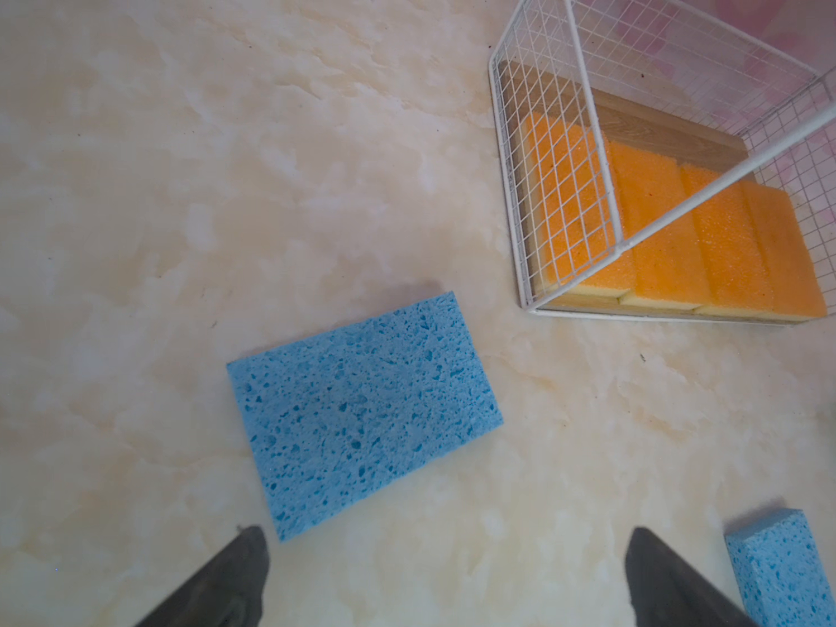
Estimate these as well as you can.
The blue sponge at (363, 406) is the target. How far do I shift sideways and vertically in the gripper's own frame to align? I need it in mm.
left 37 millimeters / down 23 millimeters
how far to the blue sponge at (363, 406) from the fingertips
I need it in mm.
97 millimeters
